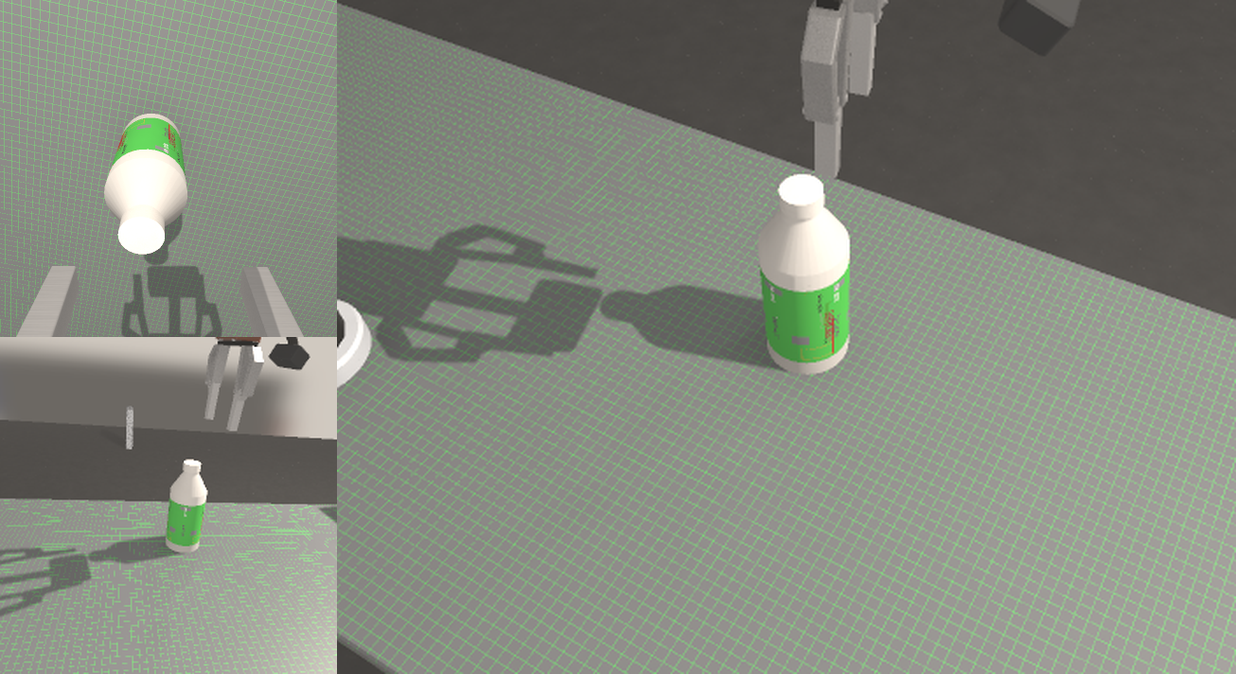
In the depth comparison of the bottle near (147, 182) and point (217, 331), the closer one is the bottle near (147, 182).
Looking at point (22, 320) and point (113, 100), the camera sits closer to point (113, 100).
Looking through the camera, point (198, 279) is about 43.7 cm away.
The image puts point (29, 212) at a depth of 38.5 cm.
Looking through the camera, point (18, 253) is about 41.5 cm away.
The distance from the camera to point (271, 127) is 34.1 cm.
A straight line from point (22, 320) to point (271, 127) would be 46.1 cm long.
